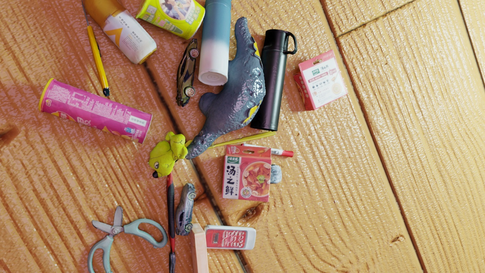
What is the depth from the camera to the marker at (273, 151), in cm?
88.9
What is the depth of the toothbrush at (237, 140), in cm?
86.2
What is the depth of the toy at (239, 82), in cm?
80.4
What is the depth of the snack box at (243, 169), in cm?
83.5
